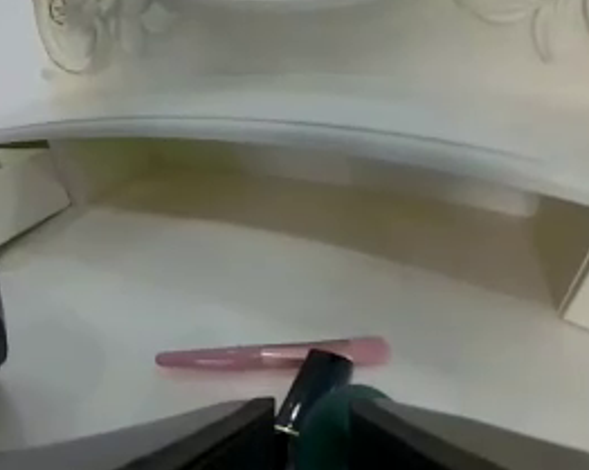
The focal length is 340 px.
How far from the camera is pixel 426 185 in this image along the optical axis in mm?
249

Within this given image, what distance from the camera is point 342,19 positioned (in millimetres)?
210

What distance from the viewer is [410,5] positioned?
0.616ft

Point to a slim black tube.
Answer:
(291,437)

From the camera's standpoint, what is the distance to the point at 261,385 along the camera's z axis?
0.483 ft

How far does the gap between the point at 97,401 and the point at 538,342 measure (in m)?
0.220

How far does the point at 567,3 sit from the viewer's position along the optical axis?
0.470 ft

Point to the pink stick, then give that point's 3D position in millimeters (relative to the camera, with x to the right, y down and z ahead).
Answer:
(273, 356), at (-10, 55, 150)

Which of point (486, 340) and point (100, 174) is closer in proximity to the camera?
point (486, 340)

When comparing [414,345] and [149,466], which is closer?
[149,466]

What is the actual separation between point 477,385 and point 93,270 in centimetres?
24.6

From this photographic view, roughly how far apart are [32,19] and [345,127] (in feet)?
1.695

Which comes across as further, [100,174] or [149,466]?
[100,174]

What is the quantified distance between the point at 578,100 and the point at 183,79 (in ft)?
1.041

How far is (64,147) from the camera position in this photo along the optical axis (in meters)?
0.270

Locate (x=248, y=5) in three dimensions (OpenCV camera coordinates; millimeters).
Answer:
(-36, -166, 219)

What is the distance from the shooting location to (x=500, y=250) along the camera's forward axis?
19.7cm

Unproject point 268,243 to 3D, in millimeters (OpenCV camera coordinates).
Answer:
(-18, 6, 230)

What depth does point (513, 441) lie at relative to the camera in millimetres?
62
